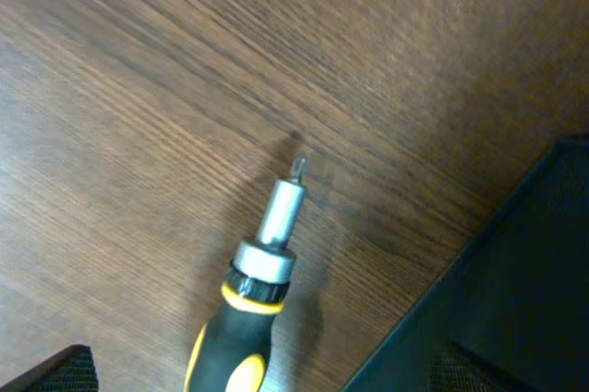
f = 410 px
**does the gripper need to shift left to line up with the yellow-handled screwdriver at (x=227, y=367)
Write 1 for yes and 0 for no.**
1

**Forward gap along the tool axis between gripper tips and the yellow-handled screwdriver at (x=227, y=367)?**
4.0 cm

